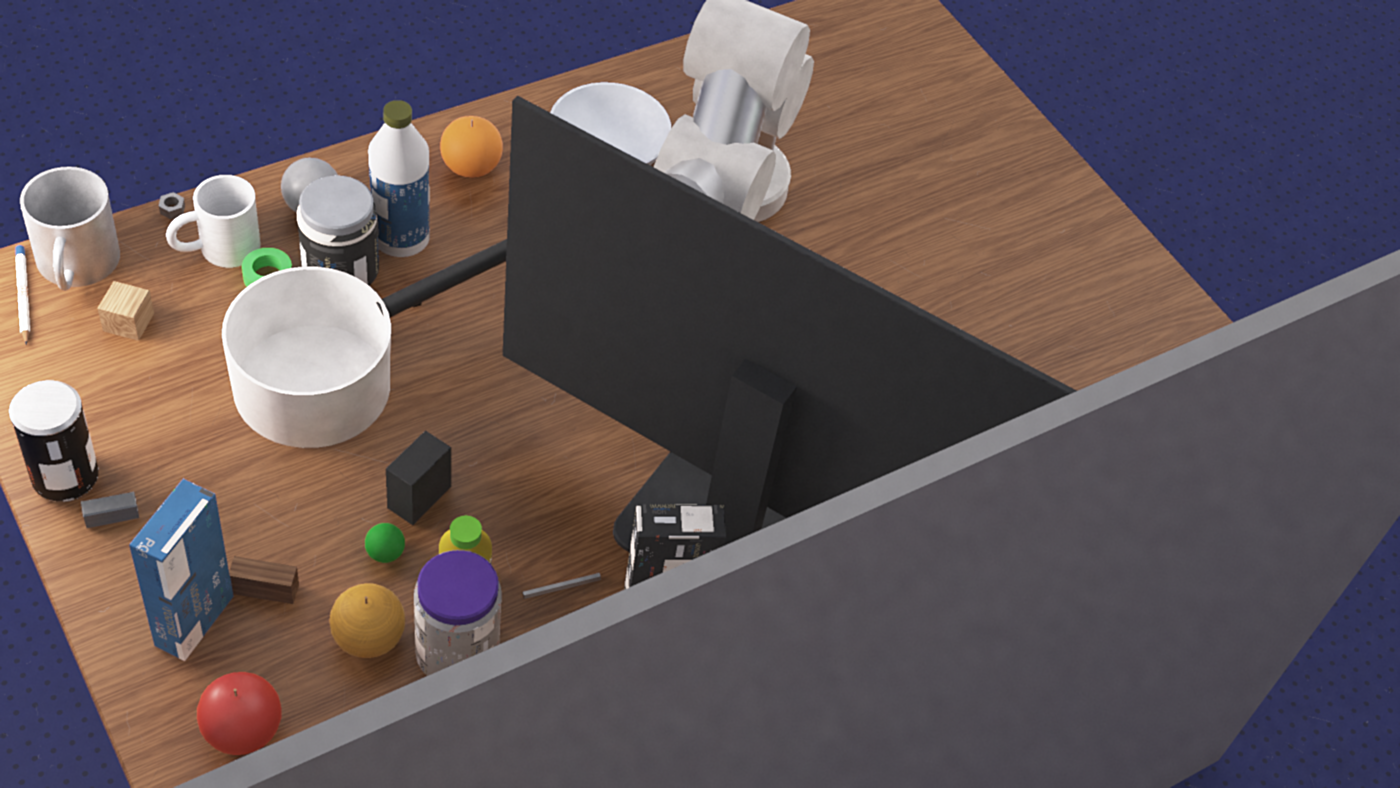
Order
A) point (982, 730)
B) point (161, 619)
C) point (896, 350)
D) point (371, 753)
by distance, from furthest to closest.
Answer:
1. point (982, 730)
2. point (161, 619)
3. point (896, 350)
4. point (371, 753)

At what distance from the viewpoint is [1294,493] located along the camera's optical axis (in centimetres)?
179.0

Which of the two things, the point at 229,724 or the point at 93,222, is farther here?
the point at 93,222

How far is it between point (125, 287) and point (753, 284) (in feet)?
2.461

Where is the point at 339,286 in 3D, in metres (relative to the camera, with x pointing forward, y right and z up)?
(1.966, -0.384, 0.115)

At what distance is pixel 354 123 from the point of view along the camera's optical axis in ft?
10.173

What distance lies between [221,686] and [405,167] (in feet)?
1.998

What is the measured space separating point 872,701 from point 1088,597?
243 millimetres

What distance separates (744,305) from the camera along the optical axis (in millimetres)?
1653

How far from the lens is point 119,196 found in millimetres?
2946

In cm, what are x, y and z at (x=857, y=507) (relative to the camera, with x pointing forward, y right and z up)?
(129.1, 11.0, -7.9)

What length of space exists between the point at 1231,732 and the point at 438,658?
1.211 meters

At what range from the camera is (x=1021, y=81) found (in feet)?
10.981

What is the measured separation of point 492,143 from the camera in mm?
2145

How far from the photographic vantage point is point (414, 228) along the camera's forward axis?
2.068 m

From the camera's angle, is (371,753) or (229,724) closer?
(371,753)

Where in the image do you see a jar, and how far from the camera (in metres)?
(455, 609), 1.680 metres

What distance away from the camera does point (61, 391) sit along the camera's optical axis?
1788 mm
